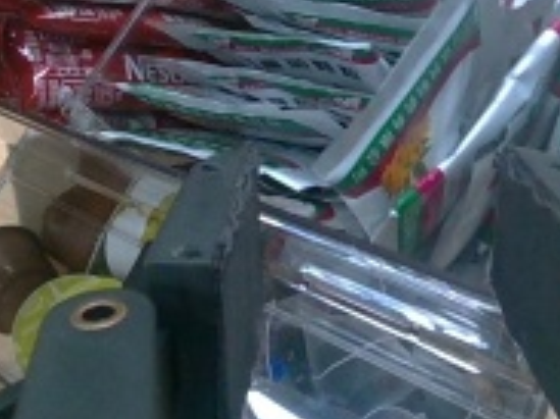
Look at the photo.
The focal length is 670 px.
Of the spot at pixel (439,249) and the spot at pixel (218,313), the camera is farther from the spot at pixel (439,249).
Of the spot at pixel (380,261) and the spot at pixel (44,255), the camera is farther from the spot at pixel (44,255).
Of the spot at pixel (276,105) and the spot at pixel (530,74), the camera is farther from the spot at pixel (276,105).
The distance from the spot at pixel (530,74) to the spot at pixel (439,249) is 1.7 inches.
In the real scene, the spot at pixel (276,105) and the spot at pixel (380,261) are separated by 2.1 inches, point to point.
